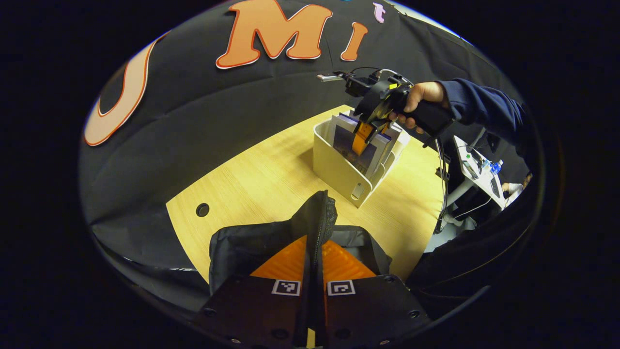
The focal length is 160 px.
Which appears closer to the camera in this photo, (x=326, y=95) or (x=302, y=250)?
(x=302, y=250)

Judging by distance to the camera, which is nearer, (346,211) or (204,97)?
(204,97)

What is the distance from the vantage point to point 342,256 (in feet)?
0.333

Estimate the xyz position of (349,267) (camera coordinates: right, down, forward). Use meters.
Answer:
(0.028, 0.068, 0.086)

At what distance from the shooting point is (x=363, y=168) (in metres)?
0.415

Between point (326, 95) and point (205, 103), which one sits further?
point (326, 95)

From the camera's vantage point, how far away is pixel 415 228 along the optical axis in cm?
43.8

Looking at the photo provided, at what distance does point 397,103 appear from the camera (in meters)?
0.214

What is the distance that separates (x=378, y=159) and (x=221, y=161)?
1.871ft

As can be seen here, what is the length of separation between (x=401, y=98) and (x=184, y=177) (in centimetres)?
70.8

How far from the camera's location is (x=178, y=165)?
0.402 m

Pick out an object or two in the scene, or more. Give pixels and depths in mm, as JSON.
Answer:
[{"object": "white plastic bookshelf bin", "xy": [339, 169], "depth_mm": 444}]

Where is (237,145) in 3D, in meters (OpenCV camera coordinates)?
(-0.286, -0.149, 0.566)

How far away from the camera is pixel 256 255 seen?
1.049 ft

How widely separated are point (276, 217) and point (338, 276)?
406mm

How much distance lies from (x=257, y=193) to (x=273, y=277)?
46.5 cm

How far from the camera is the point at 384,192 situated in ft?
1.746

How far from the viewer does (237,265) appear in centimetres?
29.1
